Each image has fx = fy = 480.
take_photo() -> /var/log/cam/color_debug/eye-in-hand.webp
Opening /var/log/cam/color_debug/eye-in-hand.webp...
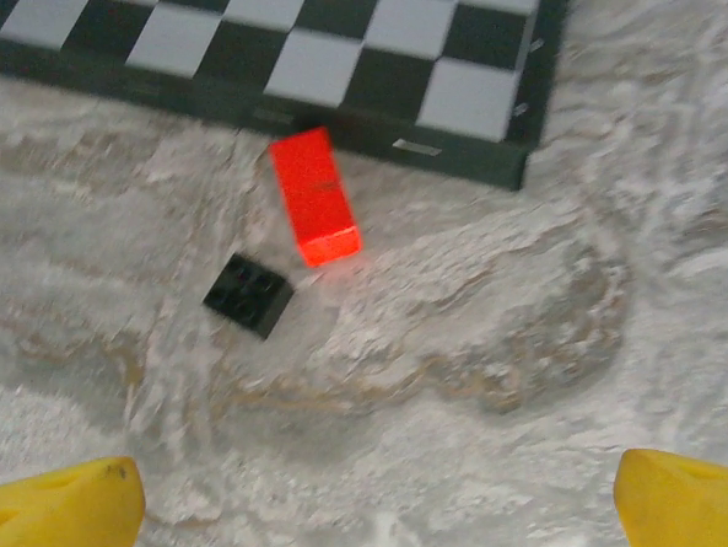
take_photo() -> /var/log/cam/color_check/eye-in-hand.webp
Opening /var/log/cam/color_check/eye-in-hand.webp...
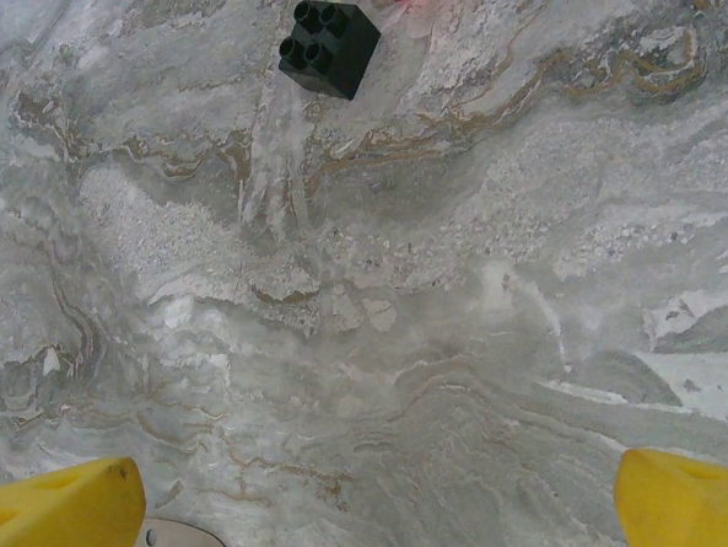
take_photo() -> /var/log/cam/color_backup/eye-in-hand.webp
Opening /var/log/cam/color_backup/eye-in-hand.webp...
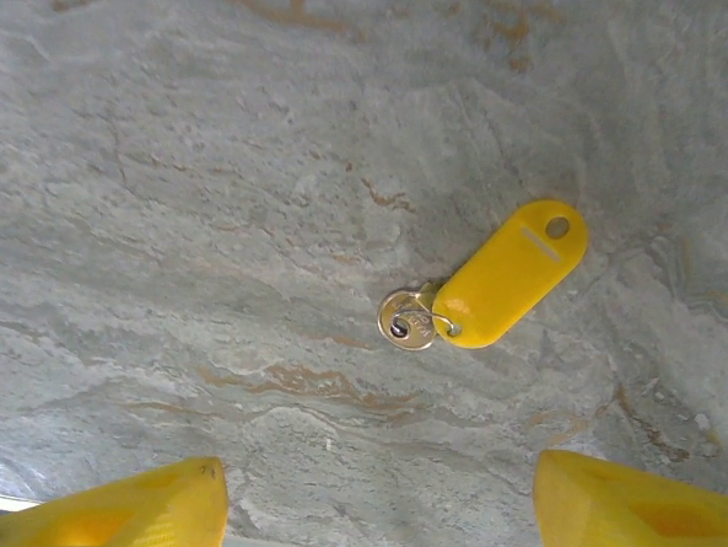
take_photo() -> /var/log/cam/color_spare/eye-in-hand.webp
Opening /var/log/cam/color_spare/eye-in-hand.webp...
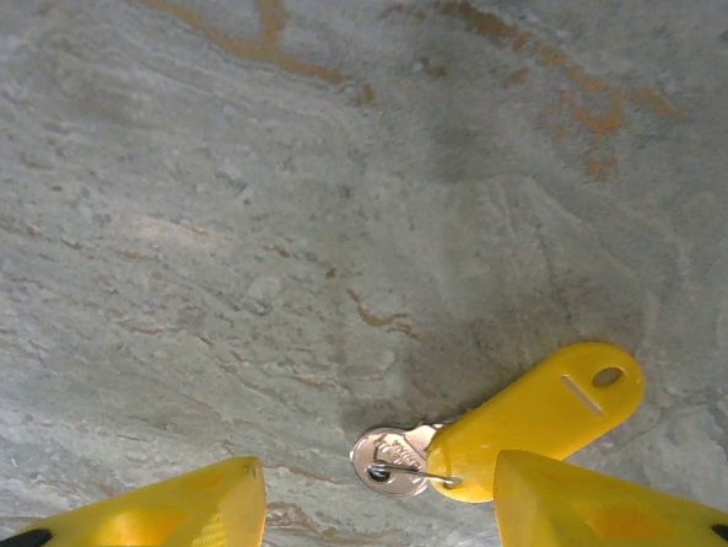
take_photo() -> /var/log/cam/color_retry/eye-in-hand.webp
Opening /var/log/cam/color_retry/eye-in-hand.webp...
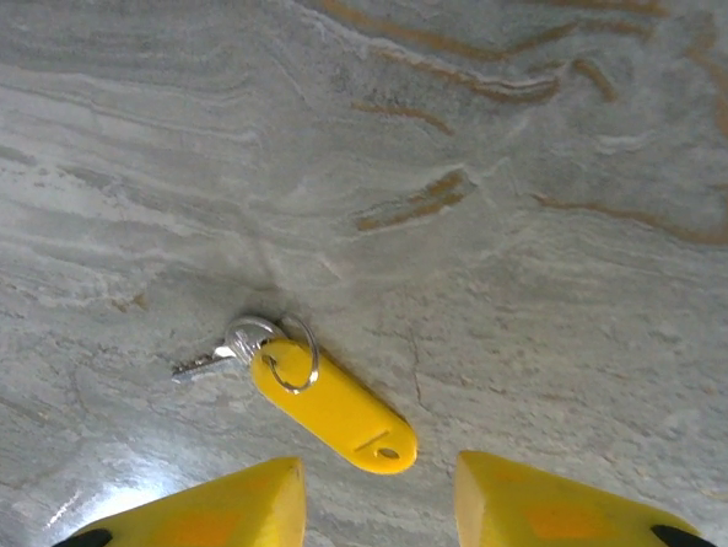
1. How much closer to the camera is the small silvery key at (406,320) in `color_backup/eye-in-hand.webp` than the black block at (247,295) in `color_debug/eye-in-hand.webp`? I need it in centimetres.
9.0 centimetres.
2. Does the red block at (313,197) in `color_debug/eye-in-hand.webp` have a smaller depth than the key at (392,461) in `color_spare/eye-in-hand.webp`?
No.
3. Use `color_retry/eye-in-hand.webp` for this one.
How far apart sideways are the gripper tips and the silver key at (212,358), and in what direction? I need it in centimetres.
Left 4.4 centimetres.
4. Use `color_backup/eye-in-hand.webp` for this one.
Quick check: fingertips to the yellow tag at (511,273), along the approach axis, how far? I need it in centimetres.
Roughly 4.9 centimetres.
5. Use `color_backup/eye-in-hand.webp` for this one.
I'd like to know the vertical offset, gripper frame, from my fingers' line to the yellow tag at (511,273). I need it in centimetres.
Up 2.2 centimetres.
